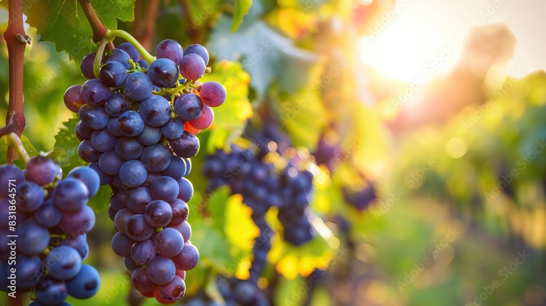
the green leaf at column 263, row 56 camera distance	665 mm
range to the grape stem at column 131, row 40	323 mm
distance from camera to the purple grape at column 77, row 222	278 mm
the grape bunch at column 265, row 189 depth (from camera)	724 mm
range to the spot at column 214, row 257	648 mm
